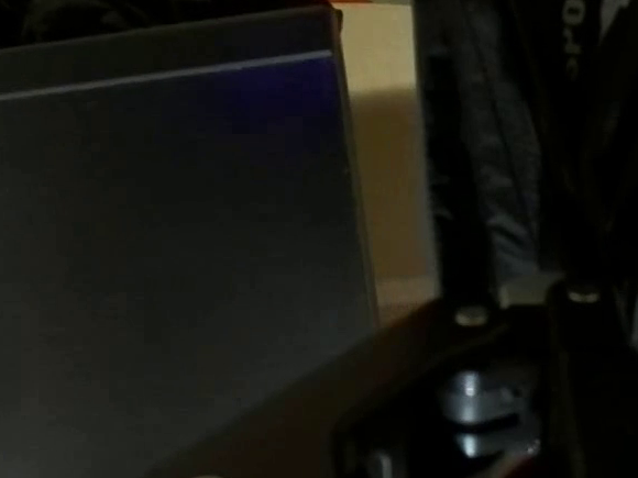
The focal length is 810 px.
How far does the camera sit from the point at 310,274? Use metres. Depth: 0.296 metres.
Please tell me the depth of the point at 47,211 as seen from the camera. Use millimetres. The camera is 309 millimetres from the point at 47,211.
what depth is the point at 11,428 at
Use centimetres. It's 33.8 centimetres away.
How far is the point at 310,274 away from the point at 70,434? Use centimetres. Approximately 11.6 centimetres.
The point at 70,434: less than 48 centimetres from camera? yes
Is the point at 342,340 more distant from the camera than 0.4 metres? no
